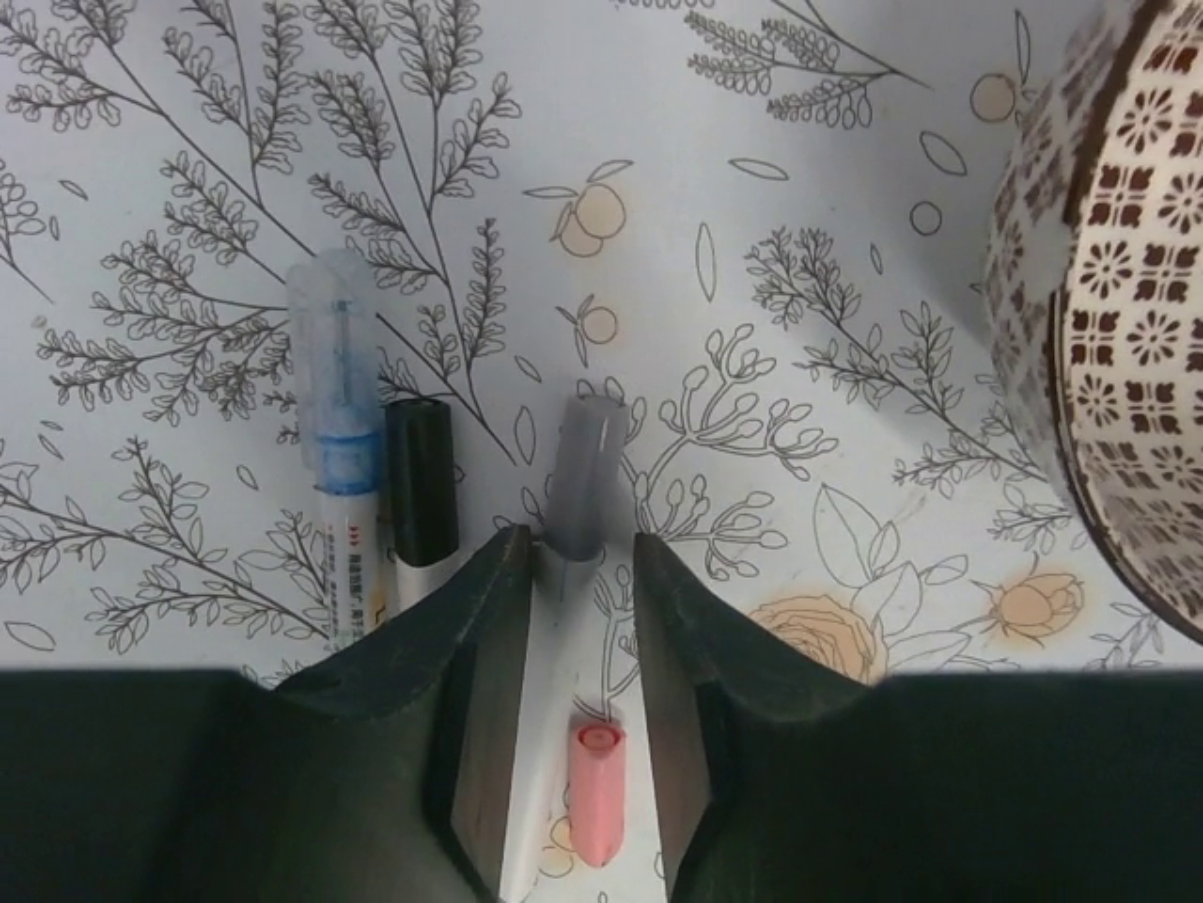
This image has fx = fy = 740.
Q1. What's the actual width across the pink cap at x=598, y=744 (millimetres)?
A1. roughly 12 mm

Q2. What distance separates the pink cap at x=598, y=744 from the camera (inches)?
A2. roughly 6.3 in

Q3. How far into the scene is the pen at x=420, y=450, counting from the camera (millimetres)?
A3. roughly 136 mm

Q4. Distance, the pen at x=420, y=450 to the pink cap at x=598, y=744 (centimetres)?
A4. roughly 7.6 cm

